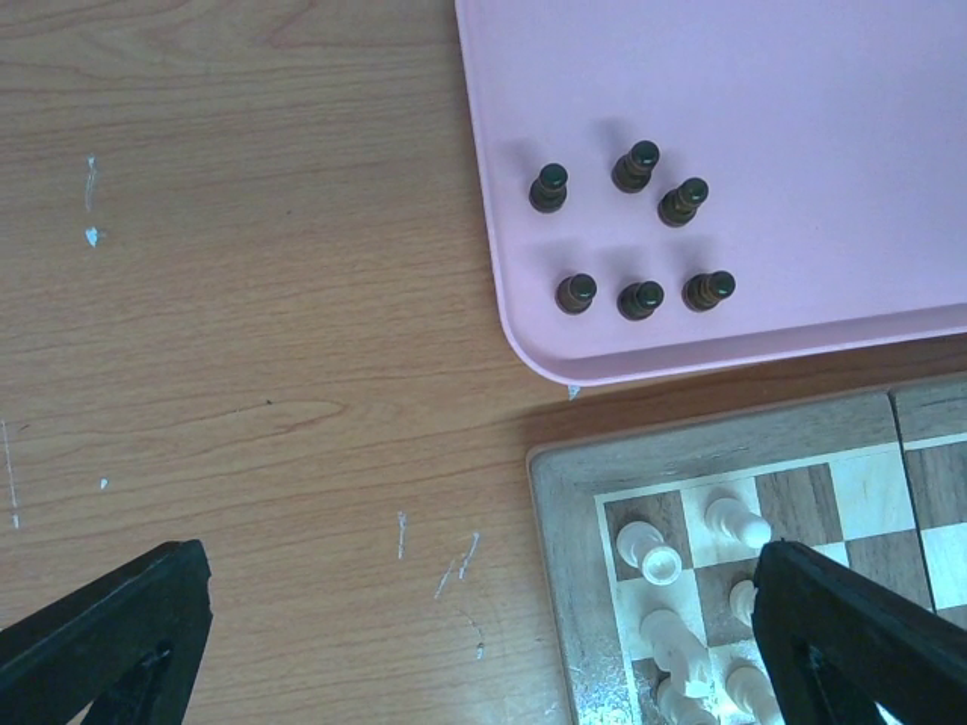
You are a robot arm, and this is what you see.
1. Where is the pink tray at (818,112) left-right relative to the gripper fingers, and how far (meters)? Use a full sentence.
To line the gripper up with the pink tray at (818,112), it needs to move 0.147 m right.
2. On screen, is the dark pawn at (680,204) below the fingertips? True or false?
False.
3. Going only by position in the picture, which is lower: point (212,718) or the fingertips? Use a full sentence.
In the picture, point (212,718) appears lower than the fingertips.
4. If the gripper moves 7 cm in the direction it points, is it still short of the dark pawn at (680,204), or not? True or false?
True
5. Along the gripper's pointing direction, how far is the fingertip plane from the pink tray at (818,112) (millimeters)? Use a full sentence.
Looking down the gripper's axis, the fingertips are behind the pink tray at (818,112) by 207 mm.
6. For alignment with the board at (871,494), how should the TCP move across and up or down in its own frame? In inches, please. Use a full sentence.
The in-plane displacement from the gripper axis to the board at (871,494) amounts to 5.9 in right and 2.7 in down.
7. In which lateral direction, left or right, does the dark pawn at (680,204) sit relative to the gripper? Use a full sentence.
In this image, the dark pawn at (680,204) sits on the gripper's right.
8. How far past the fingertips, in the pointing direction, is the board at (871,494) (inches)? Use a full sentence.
To be level with the board at (871,494), the gripper must still advance 4.4 in.
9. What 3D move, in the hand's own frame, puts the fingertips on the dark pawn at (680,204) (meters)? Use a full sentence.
The TCP reaches the dark pawn at (680,204) after a tool-frame translation of 0.080 m right, 0.031 m up and 0.171 m forward.
